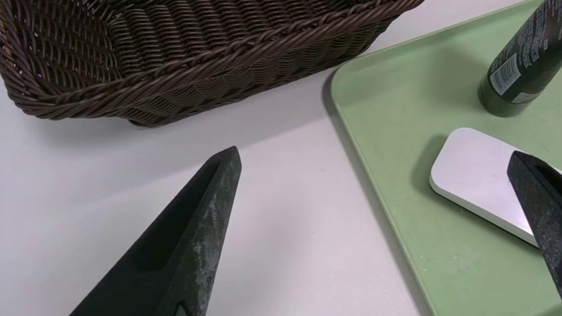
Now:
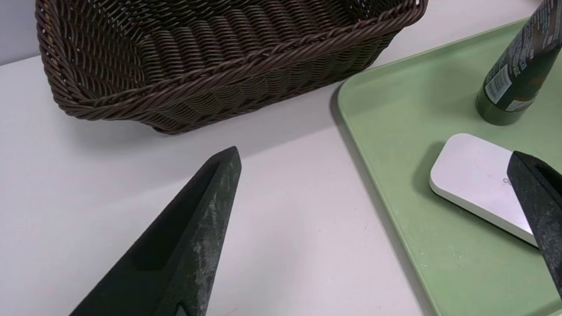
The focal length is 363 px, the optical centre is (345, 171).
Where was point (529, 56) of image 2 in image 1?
[543, 46]
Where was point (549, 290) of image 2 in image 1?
[552, 293]
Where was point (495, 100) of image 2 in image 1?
[500, 91]
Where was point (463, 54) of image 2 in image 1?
[465, 38]
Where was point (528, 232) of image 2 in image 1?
[529, 232]
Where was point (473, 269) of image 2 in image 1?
[474, 273]
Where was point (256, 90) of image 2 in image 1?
[242, 80]
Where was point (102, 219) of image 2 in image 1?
[77, 221]
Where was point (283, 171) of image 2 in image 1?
[273, 168]
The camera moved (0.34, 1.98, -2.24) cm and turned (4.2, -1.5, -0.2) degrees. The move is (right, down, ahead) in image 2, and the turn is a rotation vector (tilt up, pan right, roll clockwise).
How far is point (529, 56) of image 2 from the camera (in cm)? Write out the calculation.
Match in image 1: (543, 46)
Lens distortion: small
Corrected for the turn = (543, 46) rotated by (-4.2, 1.5, 0.2) degrees = (551, 74)
Shift in x = 551 - 529 = 22 px
Pixels from centre = 551 - 345 = 206 px
Depth = (focal length * move right - pixels from centre * move ahead) / shift = (363 * 0.34 - 206 * (-2.24)) / 22 = (123.42 - (-461.44)) / 22 = 584.86 / 22 = 26.6 cm
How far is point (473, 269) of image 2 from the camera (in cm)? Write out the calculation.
Match in image 1: (474, 273)
Lens distortion: small
Corrected for the turn = (474, 273) rotated by (-4.2, 1.5, 0.2) degrees = (488, 304)
Shift in y = 304 - 269 = 35 px
Pixels from centre = 304 - 171 = 133 px
Depth = (focal length * move down - pixels from centre * move ahead) / shift = (363 * 1.98 - 133 * (-2.24)) / 35 = (718.74 - (-297.92)) / 35 = 1016.66 / 35 = 29.0 cm
